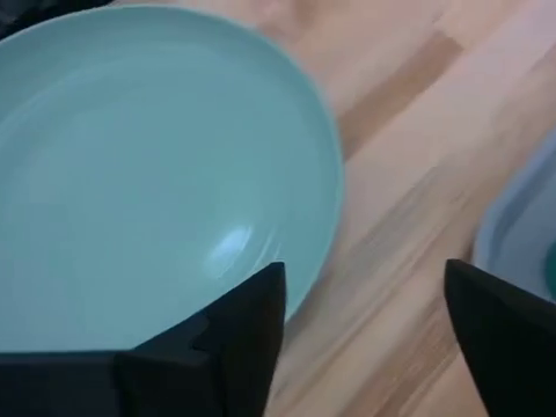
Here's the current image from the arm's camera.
the plate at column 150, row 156 horizontal side vs hand: left
the plate ahead of fingertips along the tool axis (inches): 6
